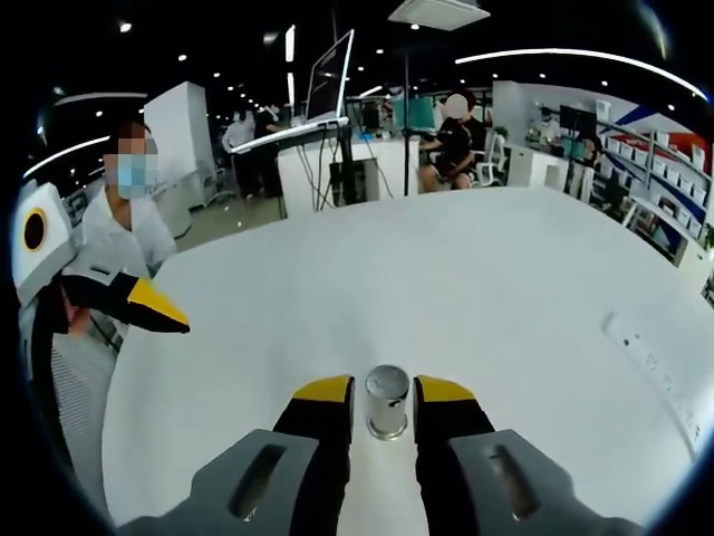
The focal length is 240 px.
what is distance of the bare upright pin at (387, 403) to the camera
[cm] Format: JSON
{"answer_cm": 9.0}
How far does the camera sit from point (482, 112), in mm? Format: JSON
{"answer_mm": 3605}
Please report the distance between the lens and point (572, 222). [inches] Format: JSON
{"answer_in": 15.6}
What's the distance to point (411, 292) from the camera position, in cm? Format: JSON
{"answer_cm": 24.2}
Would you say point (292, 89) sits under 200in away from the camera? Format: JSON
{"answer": true}
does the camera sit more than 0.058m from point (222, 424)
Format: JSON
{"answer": true}
